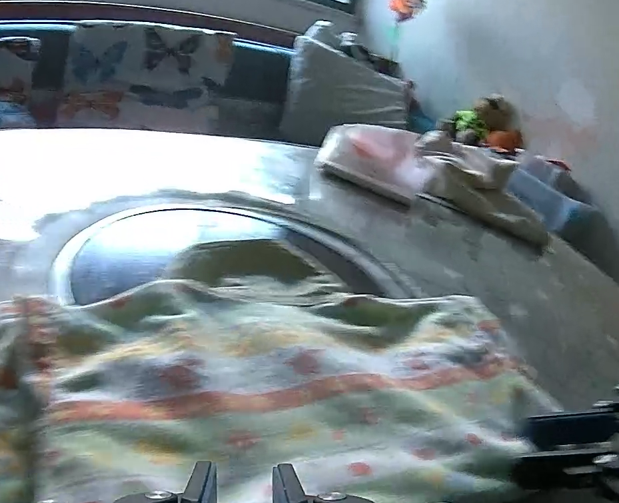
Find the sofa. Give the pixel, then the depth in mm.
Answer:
(80,80), 1571 mm

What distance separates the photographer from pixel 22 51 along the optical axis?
4.704 feet

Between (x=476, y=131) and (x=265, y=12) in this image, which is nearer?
(x=476, y=131)

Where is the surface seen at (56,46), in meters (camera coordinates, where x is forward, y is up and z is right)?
(1.528, 0.795, -0.868)

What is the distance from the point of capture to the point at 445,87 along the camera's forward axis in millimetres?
2364

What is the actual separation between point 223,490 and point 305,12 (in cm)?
295.4

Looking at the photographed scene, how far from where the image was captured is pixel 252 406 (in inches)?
8.02

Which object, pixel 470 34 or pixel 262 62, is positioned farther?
pixel 470 34

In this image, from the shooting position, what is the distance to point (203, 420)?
0.622 feet

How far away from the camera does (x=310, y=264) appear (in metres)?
0.348

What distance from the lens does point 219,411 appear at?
0.196 meters

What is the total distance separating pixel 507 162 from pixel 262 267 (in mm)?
515

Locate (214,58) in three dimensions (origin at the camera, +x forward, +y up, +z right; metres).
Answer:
(1.801, 0.762, -0.338)

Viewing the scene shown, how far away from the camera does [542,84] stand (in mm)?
1894

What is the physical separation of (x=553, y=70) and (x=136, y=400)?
7.151 ft

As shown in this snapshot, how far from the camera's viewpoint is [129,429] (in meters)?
0.172

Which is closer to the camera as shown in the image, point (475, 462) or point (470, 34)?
point (475, 462)

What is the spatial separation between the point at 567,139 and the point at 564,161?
94 millimetres
